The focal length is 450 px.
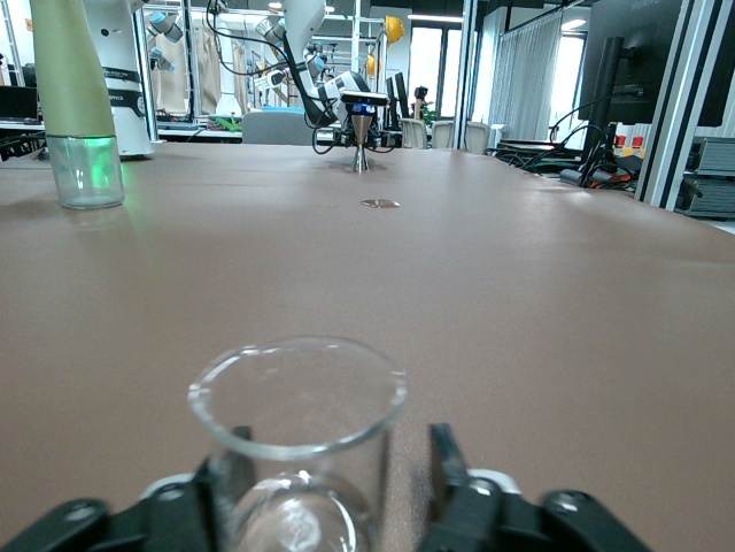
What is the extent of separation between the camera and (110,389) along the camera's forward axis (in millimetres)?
201

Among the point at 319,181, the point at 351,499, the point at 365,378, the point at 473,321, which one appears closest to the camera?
the point at 351,499

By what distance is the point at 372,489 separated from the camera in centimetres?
15.6

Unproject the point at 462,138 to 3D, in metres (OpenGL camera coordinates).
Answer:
(0.358, 0.541, -1.727)

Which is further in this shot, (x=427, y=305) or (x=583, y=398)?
(x=427, y=305)

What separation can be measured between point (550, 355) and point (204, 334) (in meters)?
0.20

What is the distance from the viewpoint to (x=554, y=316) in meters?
0.29

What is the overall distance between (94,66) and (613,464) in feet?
2.06

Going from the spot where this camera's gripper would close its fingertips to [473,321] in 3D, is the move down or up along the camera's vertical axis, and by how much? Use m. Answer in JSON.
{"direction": "up", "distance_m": 0.032}

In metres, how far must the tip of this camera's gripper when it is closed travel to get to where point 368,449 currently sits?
0.02

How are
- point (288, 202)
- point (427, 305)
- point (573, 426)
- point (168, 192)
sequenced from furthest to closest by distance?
point (168, 192)
point (288, 202)
point (427, 305)
point (573, 426)

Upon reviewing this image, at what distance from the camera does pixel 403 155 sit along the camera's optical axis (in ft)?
4.66

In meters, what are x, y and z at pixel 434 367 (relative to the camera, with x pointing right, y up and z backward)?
(0.033, -0.046, -0.230)

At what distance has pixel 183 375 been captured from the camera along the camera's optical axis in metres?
0.21

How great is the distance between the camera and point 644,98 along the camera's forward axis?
41.47 inches

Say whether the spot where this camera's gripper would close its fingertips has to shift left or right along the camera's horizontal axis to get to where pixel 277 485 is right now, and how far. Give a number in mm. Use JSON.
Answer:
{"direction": "left", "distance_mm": 21}

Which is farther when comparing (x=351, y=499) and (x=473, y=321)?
(x=473, y=321)

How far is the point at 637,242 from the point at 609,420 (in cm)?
36.3

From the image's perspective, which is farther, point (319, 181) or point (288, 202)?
point (319, 181)

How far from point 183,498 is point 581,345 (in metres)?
0.23

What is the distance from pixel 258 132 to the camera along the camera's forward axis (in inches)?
104.66

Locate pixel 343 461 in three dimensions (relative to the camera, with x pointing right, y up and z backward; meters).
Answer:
(-0.010, -0.069, -0.167)

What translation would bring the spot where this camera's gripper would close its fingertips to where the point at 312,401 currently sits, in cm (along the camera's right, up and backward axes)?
(-1.5, 0.4, -3.6)

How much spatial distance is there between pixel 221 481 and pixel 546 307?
24.8 cm

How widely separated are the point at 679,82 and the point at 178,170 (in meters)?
0.86

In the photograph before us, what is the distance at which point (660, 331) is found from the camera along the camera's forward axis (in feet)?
0.92

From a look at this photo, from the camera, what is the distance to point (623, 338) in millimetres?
269
